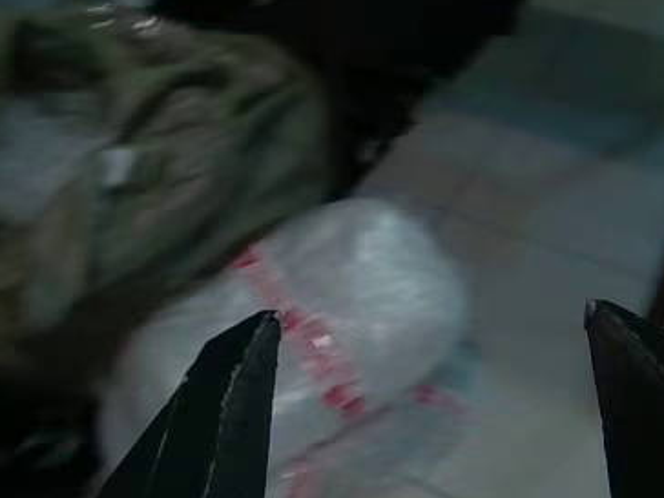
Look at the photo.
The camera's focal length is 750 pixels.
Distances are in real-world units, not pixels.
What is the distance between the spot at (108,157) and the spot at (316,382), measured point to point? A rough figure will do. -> about 13 inches
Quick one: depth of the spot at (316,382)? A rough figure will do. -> about 32 inches
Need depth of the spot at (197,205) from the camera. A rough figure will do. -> about 33 inches
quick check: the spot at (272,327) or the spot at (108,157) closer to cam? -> the spot at (272,327)
